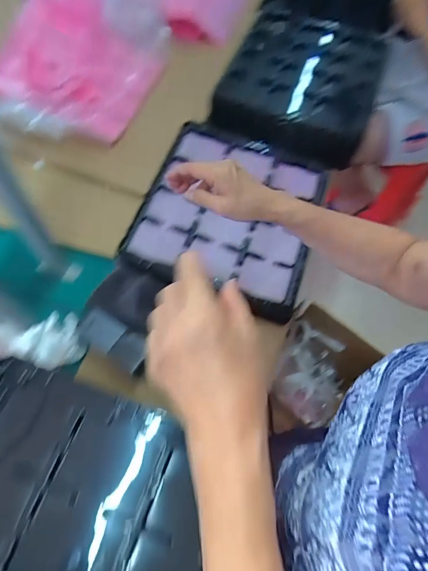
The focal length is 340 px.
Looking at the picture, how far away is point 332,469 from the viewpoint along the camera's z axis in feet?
0.86

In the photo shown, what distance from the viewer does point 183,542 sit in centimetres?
33.2

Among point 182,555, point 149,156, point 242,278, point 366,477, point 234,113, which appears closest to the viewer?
point 366,477

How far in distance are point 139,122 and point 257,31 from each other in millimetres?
348

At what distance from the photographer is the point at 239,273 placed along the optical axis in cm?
62.9

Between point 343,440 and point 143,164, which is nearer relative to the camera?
point 343,440

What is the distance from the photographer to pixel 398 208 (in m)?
1.37

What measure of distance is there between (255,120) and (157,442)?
671mm

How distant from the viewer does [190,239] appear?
0.65 m

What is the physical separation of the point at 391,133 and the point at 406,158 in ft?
0.33

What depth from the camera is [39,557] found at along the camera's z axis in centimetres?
31.2

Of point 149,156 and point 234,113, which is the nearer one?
point 234,113

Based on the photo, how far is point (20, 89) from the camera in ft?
2.74

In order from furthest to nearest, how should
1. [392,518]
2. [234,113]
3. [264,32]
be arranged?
[264,32], [234,113], [392,518]

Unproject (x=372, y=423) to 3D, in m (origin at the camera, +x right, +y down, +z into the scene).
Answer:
(0.123, 0.108, 0.266)

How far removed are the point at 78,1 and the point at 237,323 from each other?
97.4 cm

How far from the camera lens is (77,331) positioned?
1.821 feet

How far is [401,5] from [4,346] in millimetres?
1180

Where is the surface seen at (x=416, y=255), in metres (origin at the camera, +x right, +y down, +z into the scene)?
(0.250, -0.037, 0.436)

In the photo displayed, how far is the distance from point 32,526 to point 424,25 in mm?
1335

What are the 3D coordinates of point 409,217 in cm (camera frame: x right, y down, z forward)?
(77.4, -26.7, 140.4)

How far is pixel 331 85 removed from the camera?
30.11 inches

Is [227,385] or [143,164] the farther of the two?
[143,164]
